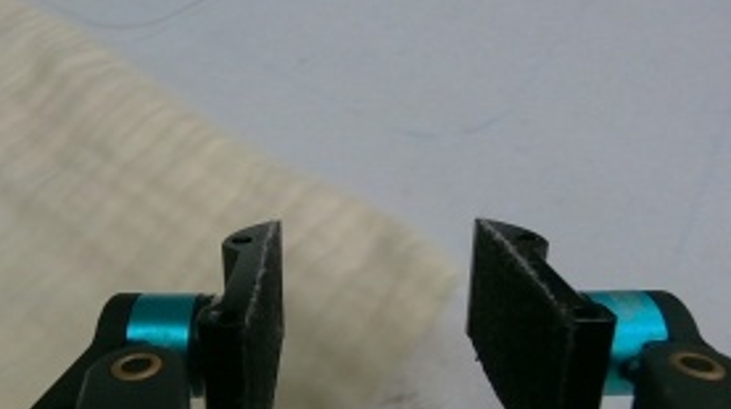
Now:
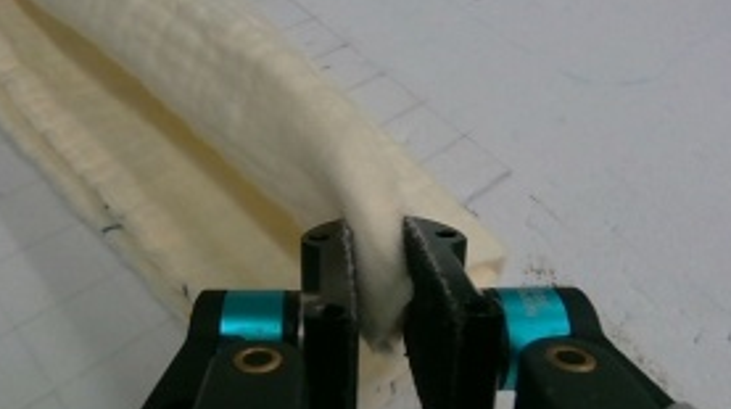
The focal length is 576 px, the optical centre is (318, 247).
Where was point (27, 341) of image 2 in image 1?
out of view
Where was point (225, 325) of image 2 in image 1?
on the gripper
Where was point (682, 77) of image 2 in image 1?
[528, 110]
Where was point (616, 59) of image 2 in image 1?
[458, 103]
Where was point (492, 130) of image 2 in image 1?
[332, 225]
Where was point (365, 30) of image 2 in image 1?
[180, 129]
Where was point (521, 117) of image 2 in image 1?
[362, 200]
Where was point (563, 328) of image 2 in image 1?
on the gripper
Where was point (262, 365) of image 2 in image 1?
on the gripper
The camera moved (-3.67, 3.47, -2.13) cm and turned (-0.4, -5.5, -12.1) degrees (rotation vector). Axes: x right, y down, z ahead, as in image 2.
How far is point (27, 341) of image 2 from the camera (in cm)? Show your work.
Match in image 1: out of view, so can't triangulate
Depth ≈ 13.2 cm
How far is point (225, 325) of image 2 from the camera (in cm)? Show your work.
Match in image 1: it moves with the camera, so can't triangulate
Depth ≈ 7.8 cm
